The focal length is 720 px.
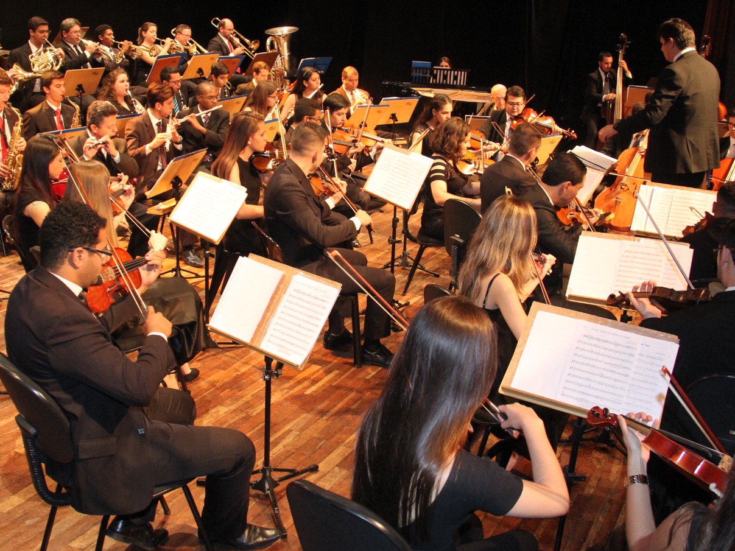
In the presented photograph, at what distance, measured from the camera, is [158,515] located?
2965 mm

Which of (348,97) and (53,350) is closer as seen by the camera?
(53,350)

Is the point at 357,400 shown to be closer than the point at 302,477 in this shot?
No

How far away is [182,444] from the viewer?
245cm

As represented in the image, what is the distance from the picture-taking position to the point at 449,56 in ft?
40.7

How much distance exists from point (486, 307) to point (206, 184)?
1.83 meters

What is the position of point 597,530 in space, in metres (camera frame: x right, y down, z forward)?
(0.95, 1.06, 3.07)

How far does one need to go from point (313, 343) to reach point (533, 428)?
0.83 m

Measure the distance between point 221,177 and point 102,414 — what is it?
8.55 ft

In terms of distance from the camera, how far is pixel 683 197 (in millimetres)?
4275

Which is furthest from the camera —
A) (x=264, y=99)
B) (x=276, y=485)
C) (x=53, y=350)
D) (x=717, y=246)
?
(x=264, y=99)

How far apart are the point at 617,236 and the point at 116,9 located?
10528mm

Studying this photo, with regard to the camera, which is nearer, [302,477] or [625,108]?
[302,477]

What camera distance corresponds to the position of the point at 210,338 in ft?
14.8

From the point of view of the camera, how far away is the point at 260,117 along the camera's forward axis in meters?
4.58

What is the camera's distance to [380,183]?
15.4ft

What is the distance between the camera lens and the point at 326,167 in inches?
232

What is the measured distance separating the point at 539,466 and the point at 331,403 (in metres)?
2.08

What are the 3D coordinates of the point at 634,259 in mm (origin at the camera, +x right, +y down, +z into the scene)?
(1191, -74, 3303)

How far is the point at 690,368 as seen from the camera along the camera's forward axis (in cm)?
265

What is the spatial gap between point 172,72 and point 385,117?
2206mm

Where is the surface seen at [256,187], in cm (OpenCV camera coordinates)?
(-75, -59, 483)

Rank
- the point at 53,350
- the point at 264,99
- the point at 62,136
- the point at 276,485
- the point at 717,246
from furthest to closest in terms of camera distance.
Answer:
1. the point at 264,99
2. the point at 62,136
3. the point at 717,246
4. the point at 276,485
5. the point at 53,350
